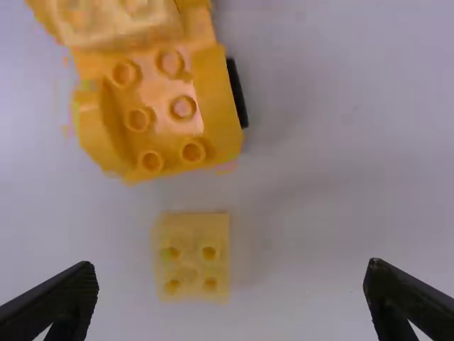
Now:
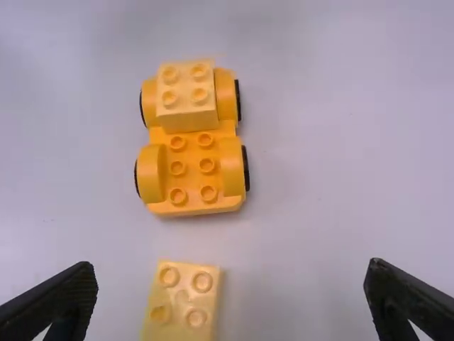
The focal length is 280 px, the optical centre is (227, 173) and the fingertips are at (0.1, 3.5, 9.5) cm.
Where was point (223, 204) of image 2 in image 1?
[216, 159]
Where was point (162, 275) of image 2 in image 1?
[163, 250]
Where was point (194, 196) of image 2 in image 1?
[174, 155]
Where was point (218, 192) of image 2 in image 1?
[205, 147]
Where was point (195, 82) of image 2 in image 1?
out of view
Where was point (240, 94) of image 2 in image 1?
out of view
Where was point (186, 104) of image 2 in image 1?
[116, 20]
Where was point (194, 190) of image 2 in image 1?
[172, 149]
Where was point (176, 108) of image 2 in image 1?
[101, 30]
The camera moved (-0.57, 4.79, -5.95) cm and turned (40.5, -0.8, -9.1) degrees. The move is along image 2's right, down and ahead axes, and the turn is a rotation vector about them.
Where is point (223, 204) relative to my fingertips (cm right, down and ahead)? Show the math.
Match in image 1: (216, 159)
Lens distortion: small
With the camera's turn undone = (216, 159) rotated by (-40.5, 0.8, 9.1) degrees = (202, 386)
Shift in y = 386 - 204 = 182 px
Pixels from centre = 386 - 173 = 213 px
Depth = (focal length * move down - pixels from centre * move ahead) / shift = (280 * 4.79 - 213 * (-5.95)) / 182 = (1341.2 - (-1267.35)) / 182 = 2608.55 / 182 = 14.3 cm
Right of the camera = (x - centre x) * depth / focal length = (223 - 227) * 14.3 / 280 = -0.2 cm
Down from the camera = (y - centre y) * depth / focal length = (204 - 173) * 14.3 / 280 = 1.6 cm
From the fingertips = (right, down, depth) - fingertips = (-0.2, 1.6, 14.3) - (0.1, 3.5, 9.5) = (-0.3, -1.9, 4.8) cm
Between the fingers? no
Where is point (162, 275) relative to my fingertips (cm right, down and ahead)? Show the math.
Match in image 1: (163, 250)
Lens distortion: small
With the camera's turn undone = (163, 250) rotated by (-40.5, 0.8, 9.1) degrees = (83, 557)
Shift in y = 557 - 275 = 282 px
Pixels from centre = 557 - 173 = 384 px
Depth = (focal length * move down - pixels from centre * move ahead) / shift = (280 * 4.79 - 384 * (-5.95)) / 282 = (1341.2 - (-2284.8)) / 282 = 3626 / 282 = 12.9 cm
Right of the camera = (x - centre x) * depth / focal length = (162 - 227) * 12.9 / 280 = -3.0 cm
Down from the camera = (y - centre y) * depth / focal length = (275 - 173) * 12.9 / 280 = 4.7 cm
From the fingertips = (right, down, depth) - fingertips = (-3.0, 4.7, 12.9) - (0.1, 3.5, 9.5) = (-3.1, 1.2, 3.4) cm
Between the fingers? no
